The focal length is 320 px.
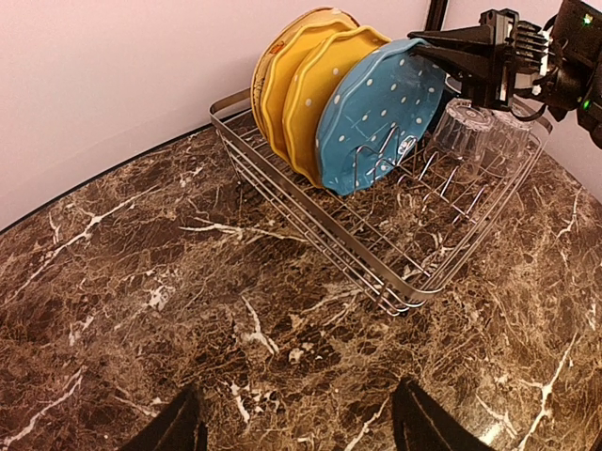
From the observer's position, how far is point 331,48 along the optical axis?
0.920 ft

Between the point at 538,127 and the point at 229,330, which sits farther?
the point at 538,127

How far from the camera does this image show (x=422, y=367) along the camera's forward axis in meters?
0.282

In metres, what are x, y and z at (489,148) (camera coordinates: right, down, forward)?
(0.277, -0.110, 0.390)

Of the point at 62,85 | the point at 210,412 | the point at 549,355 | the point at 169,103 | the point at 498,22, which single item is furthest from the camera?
the point at 169,103

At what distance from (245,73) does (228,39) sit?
0.073 metres

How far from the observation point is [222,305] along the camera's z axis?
1.061ft

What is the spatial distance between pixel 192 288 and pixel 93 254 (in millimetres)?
150

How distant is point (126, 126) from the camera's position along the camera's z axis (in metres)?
0.443

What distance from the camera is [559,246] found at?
36.6cm

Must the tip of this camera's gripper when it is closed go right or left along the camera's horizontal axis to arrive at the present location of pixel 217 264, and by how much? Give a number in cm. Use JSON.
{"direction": "left", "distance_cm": 8.7}

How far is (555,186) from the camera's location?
44.1 centimetres

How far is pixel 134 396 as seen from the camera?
0.261 m

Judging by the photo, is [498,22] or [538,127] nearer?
[498,22]

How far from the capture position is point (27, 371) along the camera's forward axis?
0.848ft

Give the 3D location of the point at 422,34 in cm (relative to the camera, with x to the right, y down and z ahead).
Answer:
(11.9, -17.8, 24.5)

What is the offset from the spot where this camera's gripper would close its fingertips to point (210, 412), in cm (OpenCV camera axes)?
(-2.6, -0.2, -1.4)

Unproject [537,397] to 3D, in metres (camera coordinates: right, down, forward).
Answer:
(0.268, 0.188, 0.248)

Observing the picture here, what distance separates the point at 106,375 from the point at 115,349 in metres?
0.030

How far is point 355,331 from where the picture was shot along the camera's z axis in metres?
0.308

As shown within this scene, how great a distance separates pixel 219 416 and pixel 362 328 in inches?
6.46

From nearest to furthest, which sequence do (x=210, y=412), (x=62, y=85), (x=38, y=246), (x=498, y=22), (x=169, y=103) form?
1. (x=210, y=412)
2. (x=498, y=22)
3. (x=62, y=85)
4. (x=38, y=246)
5. (x=169, y=103)

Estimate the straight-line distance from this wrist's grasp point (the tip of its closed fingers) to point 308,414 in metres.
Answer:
0.204

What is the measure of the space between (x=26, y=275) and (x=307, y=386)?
0.388 m

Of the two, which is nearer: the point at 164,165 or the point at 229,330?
the point at 229,330

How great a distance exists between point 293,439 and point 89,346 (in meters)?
0.234

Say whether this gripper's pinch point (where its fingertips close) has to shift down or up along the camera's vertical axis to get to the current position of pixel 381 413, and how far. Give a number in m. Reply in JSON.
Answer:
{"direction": "down", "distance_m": 0.120}
